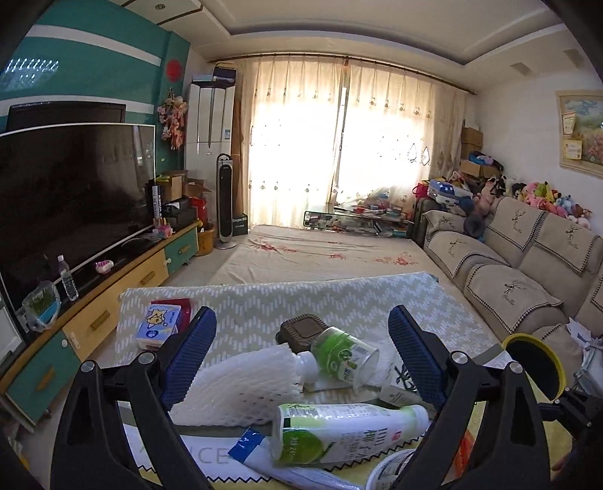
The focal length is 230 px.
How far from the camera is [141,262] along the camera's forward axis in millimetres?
1243

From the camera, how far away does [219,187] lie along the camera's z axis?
2.180m

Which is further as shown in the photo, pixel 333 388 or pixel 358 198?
pixel 358 198

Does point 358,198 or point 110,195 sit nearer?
point 110,195

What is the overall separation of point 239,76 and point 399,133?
6.841 ft

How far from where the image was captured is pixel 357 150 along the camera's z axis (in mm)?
2528

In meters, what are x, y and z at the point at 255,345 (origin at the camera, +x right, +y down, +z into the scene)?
(-0.062, 0.137, 0.307)

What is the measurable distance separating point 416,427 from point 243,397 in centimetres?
16.6

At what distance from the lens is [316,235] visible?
2.393m

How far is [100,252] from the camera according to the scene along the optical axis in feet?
3.623

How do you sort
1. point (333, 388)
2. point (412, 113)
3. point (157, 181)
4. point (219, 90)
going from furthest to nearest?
point (412, 113)
point (219, 90)
point (157, 181)
point (333, 388)

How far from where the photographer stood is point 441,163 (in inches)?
96.23

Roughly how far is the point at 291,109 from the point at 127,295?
2695 mm

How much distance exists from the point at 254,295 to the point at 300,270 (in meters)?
1.264

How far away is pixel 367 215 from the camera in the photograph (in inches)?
100.36

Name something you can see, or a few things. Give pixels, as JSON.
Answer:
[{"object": "foam net", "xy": [241, 381]}]

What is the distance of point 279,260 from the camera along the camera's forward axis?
177.4 centimetres

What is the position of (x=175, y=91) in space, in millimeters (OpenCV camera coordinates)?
(-1267, -1611, 1728)
